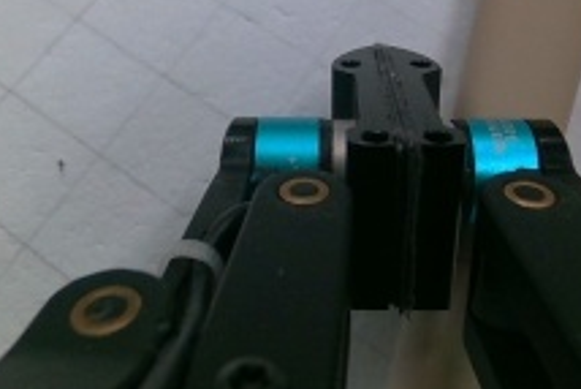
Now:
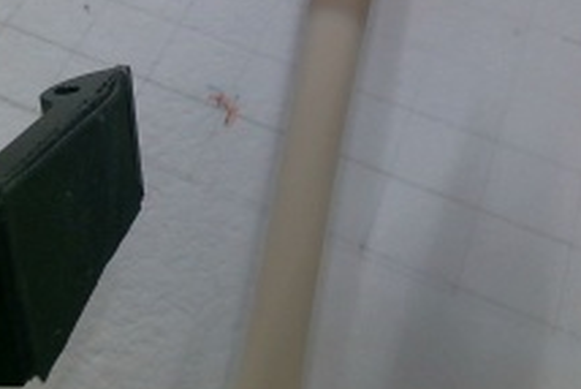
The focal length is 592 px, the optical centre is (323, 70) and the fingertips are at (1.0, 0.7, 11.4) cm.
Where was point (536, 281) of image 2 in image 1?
out of view
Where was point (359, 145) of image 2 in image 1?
out of view
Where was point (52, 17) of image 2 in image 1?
[7, 174]
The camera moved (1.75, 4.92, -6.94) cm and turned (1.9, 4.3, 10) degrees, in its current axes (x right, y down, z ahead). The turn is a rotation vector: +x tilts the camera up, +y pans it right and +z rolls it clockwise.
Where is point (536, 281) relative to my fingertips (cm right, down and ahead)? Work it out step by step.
In image 1: out of view, so can't triangulate
Depth ≈ 14.2 cm
Right of the camera = (x - centre x) · depth / focal length = (536 - 323) · 14.2 / 592 = 5.1 cm
Down from the camera = (y - centre y) · depth / focal length = (281 - 70) · 14.2 / 592 = 5.1 cm
From the fingertips = (right, down, depth) - fingertips = (5.1, 5.1, 14.2) - (1.0, 0.7, 11.4) = (4.1, 4.4, 2.8) cm
Between the fingers? no
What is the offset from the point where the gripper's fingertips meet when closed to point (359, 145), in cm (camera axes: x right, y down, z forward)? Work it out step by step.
In image 1: out of view, so can't triangulate
Depth ≈ 15.7 cm
Right of the camera = (x - centre x) · depth / focal length = (359 - 323) · 15.7 / 592 = 1.0 cm
Down from the camera = (y - centre y) · depth / focal length = (145 - 70) · 15.7 / 592 = 2.0 cm
From the fingertips = (right, down, depth) - fingertips = (1.0, 2.0, 15.7) - (1.0, 0.7, 11.4) = (0.0, 1.3, 4.3) cm
Between the fingers? no
